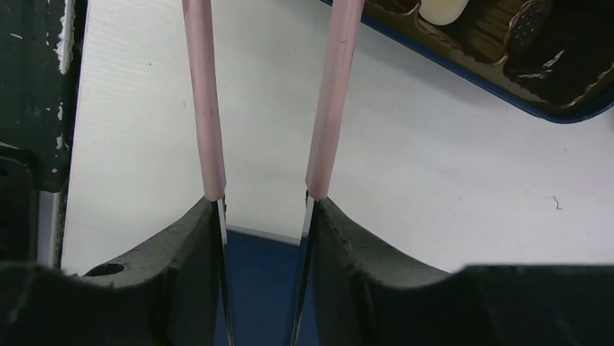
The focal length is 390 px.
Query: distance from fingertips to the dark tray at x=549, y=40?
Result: 14.2 cm.
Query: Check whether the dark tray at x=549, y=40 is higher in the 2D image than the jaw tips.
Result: Yes.
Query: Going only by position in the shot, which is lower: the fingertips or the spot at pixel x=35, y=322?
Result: The spot at pixel x=35, y=322.
